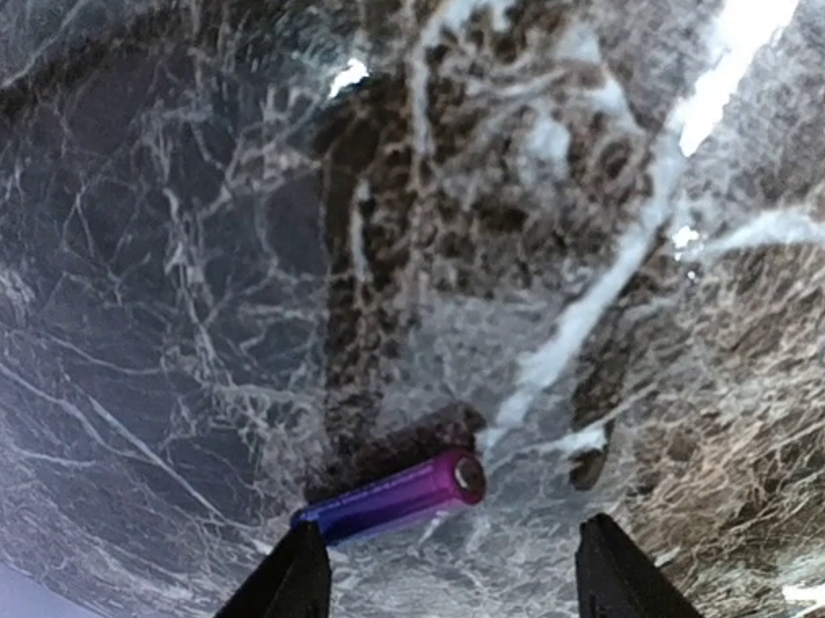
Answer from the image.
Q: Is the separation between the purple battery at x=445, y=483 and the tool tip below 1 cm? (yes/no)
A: no
